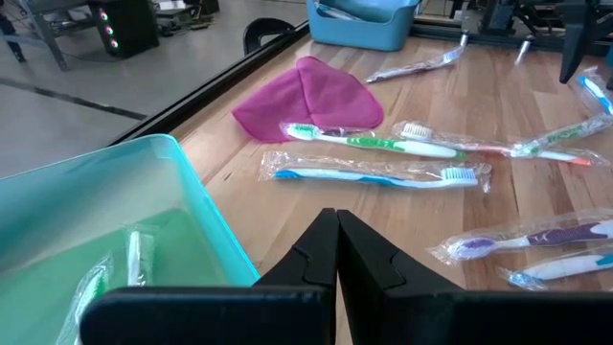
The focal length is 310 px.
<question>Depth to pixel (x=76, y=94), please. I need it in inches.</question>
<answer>101.3 in</answer>
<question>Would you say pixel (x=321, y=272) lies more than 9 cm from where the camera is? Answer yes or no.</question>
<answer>no</answer>
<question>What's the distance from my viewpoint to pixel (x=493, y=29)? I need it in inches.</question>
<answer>23.4 in</answer>
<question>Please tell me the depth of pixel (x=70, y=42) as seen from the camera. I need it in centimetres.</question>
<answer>357.8 cm</answer>
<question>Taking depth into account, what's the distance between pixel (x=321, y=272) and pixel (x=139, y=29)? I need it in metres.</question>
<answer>3.972 m</answer>
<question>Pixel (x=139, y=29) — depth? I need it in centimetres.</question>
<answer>324.6 cm</answer>
